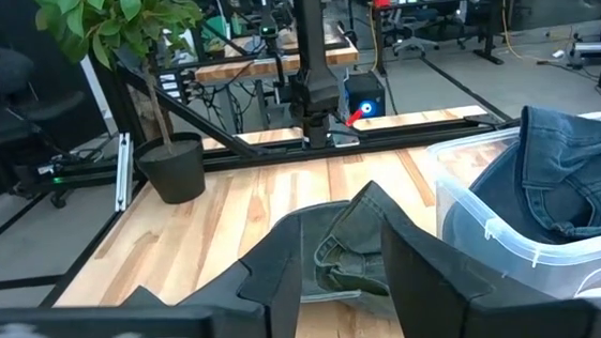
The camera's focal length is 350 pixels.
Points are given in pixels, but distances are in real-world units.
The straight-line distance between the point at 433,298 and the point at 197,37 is 206.1 cm.
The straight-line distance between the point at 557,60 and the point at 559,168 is 448.5 cm.
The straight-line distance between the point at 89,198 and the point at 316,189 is 226.0 cm.
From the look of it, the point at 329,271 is 40.5 cm from the camera.
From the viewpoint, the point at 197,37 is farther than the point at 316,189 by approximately 129.2 cm.
